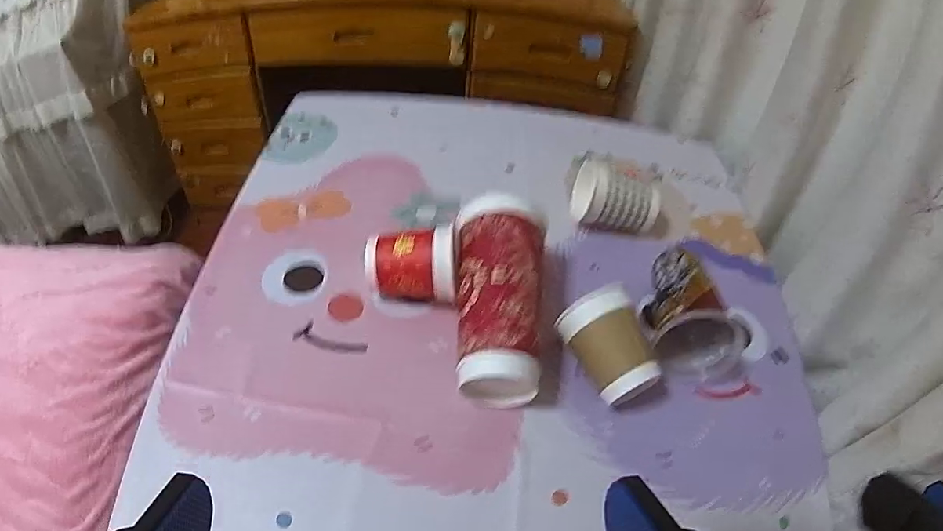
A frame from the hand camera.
**what length is the tall red cup seen at x=499, y=227**
0.186 meters

**Determine the distance from the tall red cup seen at x=499, y=227 to the small red cup seen at x=408, y=266.**
0.085 meters

**What's the grasp width for the small red cup seen at x=408, y=266?**
0.079 meters

**I'm curious how wide the tall red cup seen at x=499, y=227 is.**
0.067 meters

**Give the depth of the tall red cup seen at x=499, y=227 relative to the camera.**
0.397 meters

